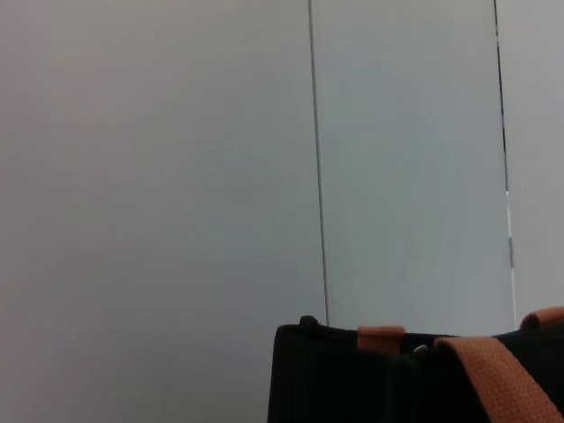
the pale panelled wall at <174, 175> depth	14.0 inches
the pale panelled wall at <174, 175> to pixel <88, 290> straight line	3.6 inches
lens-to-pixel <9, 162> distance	11.1 inches
